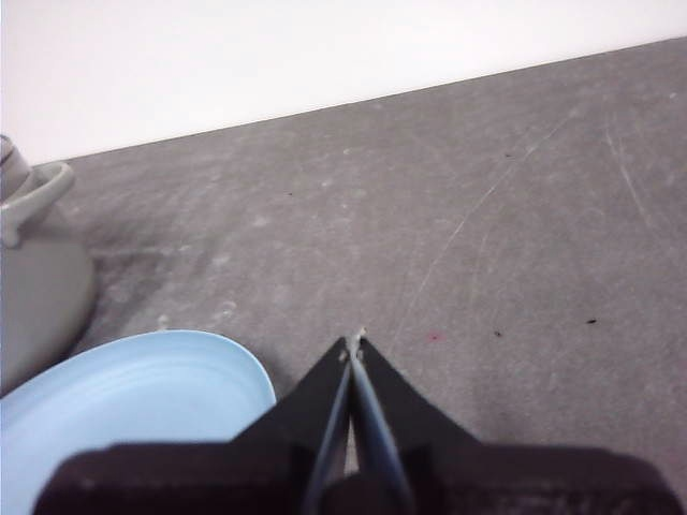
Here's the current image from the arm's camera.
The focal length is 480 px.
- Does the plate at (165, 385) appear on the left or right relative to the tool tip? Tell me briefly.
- To grasp the plate at (165, 385), the jaws have to slide left.
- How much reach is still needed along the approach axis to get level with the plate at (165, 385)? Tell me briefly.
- The approach-axis offset between the TCP and the plate at (165, 385) is 14.1 cm.
